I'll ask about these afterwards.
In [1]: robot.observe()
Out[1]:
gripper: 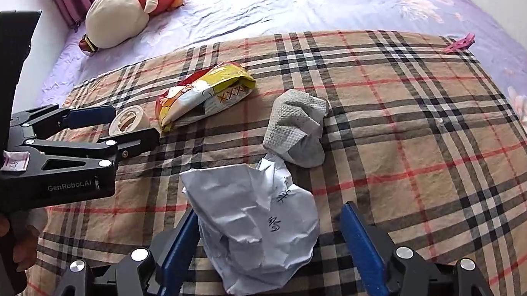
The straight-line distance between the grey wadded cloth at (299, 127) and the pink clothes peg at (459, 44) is 256 mm.
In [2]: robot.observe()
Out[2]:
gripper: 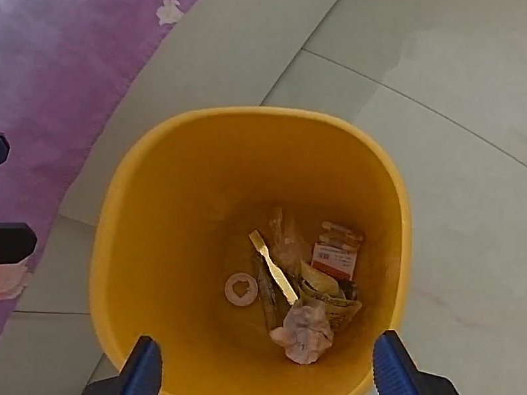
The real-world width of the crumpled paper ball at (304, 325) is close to 62 mm.
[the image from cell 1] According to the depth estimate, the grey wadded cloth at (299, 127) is 137 mm from the camera.
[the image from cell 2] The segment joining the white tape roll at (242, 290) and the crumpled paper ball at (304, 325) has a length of 97 mm.
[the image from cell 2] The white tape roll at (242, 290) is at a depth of 489 mm.
